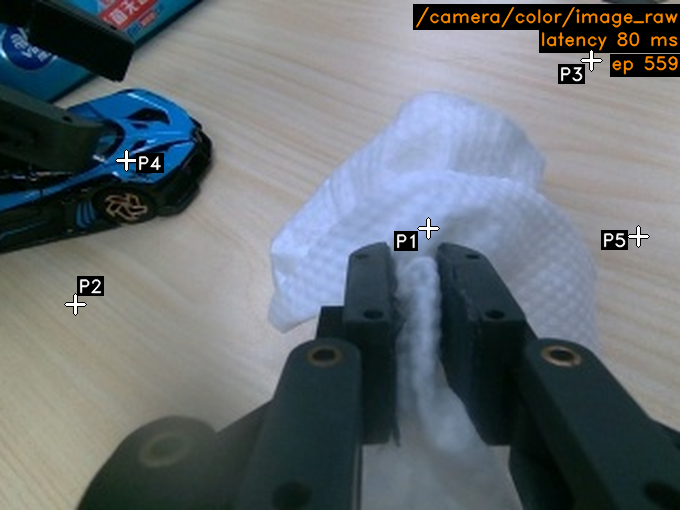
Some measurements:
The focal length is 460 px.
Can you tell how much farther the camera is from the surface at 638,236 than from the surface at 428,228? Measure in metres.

About 0.044 m.

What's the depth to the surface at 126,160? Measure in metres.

About 0.201 m.

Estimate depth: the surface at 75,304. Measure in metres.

About 0.188 m.

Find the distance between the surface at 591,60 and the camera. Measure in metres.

About 0.218 m.

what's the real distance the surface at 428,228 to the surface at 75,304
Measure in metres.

About 0.149 m.

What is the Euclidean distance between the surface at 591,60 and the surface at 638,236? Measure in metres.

About 0.110 m.

